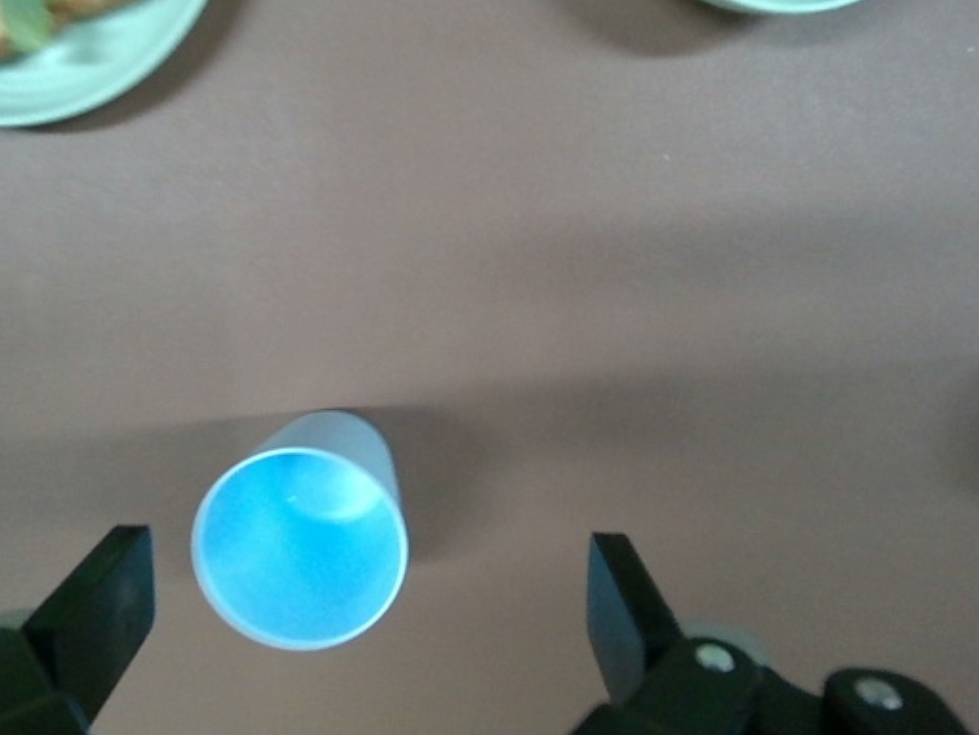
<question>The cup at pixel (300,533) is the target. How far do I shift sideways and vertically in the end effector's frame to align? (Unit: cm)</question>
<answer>Go 4.4 centimetres left and 6.2 centimetres down.</answer>
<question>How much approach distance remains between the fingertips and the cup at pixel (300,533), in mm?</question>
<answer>167 millimetres more.</answer>
